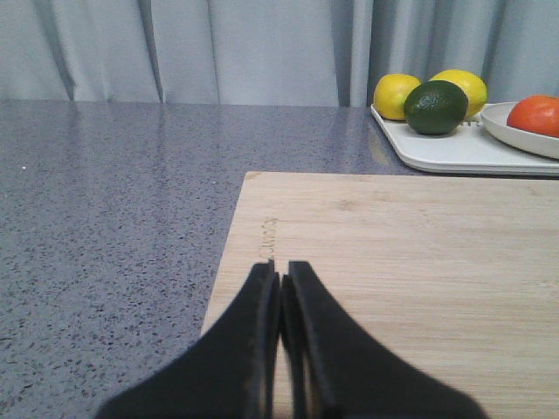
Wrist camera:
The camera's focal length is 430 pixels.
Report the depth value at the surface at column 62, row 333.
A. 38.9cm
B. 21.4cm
B
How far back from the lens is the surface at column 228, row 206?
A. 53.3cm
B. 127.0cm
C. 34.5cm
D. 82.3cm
C
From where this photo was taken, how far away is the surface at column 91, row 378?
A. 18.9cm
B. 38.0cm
A
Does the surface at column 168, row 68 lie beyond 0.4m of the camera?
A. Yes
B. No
A
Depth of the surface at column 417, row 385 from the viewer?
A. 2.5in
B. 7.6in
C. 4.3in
A
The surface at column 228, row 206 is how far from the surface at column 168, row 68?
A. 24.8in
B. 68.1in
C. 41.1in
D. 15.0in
D
